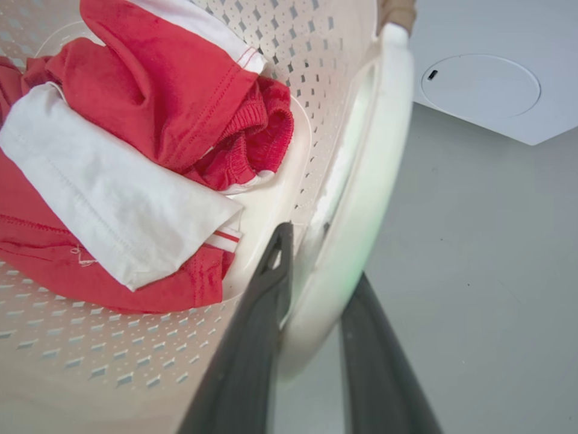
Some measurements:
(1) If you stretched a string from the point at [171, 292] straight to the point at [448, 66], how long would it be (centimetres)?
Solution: Somewhere around 32.5 centimetres.
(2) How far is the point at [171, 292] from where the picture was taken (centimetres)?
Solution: Its depth is about 20.5 centimetres.
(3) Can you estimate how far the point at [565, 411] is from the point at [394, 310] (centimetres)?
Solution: approx 25.4 centimetres
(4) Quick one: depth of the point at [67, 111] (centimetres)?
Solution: Roughly 18.7 centimetres.
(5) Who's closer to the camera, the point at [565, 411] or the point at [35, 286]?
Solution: I'd say the point at [35, 286].
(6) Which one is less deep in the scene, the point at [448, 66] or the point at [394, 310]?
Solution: I'd say the point at [448, 66].
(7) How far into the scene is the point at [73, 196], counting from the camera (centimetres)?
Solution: Close to 18.5 centimetres.
